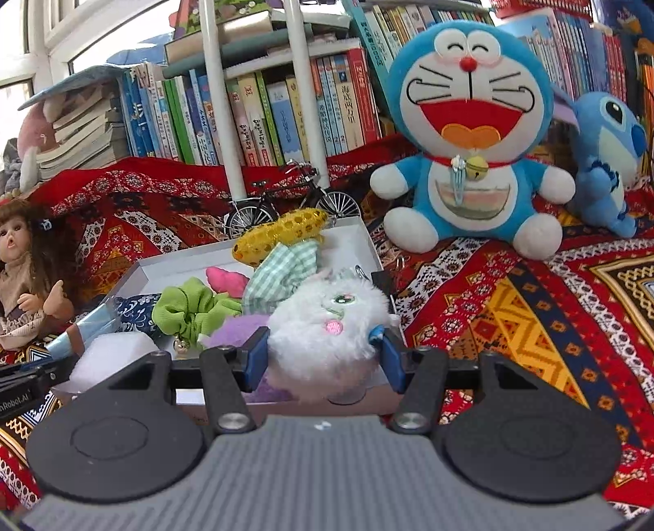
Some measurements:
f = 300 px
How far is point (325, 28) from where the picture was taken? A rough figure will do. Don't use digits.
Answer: thirty centimetres
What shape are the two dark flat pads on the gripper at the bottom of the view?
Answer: Round, like discs
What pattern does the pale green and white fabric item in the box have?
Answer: A gingham check
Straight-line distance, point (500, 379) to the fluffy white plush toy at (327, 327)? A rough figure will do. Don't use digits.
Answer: eight centimetres
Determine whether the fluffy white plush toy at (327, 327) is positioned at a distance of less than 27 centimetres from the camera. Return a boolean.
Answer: true
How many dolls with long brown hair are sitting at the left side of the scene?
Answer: There is one doll with long brown hair.
